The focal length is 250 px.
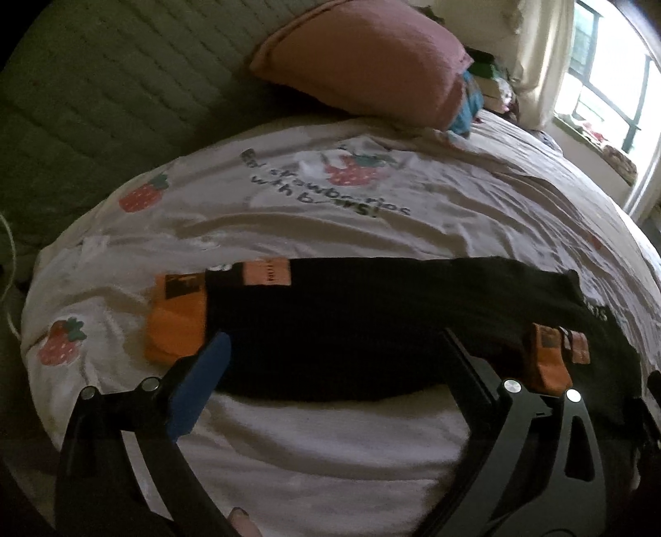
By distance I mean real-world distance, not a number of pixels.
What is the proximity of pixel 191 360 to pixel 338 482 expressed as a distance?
0.124 metres

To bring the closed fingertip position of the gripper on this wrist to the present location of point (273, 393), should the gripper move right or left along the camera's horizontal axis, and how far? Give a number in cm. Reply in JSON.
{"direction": "left", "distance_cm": 3.9}

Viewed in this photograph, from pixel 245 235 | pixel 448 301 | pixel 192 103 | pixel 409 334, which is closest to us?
pixel 409 334

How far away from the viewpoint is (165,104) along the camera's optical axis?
0.306m

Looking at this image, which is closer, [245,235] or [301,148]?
[245,235]

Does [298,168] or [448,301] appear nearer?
[448,301]

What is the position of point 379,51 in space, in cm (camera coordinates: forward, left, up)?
(38.1, -10.2, 43.4)

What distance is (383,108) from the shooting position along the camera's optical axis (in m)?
0.448

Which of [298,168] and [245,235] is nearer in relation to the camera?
[245,235]

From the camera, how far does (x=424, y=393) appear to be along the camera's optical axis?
0.169 meters

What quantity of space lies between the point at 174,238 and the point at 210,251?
52 mm

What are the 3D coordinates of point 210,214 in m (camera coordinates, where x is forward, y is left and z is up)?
(0.271, 0.139, 0.058)

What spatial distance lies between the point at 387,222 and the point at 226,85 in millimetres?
414

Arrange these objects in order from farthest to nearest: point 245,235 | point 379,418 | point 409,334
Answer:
point 245,235
point 409,334
point 379,418

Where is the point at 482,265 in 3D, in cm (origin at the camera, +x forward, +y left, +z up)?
(25.5, -17.5, -0.2)

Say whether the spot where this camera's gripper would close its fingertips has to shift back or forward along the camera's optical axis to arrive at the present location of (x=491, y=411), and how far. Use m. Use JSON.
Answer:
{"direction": "back", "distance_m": 0.073}

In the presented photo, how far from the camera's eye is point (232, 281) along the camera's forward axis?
206 millimetres

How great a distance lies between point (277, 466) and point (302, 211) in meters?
0.251

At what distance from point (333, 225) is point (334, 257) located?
0.144 ft

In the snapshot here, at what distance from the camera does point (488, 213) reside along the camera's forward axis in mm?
338

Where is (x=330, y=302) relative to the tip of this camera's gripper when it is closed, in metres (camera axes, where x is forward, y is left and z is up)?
(0.081, -0.001, 0.002)

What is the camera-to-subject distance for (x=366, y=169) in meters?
0.381

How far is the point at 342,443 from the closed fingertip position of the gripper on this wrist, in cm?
8.3

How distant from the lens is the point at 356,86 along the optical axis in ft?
1.390

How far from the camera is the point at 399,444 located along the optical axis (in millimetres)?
139

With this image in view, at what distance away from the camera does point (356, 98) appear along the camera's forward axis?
441 millimetres

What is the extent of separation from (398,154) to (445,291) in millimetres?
292
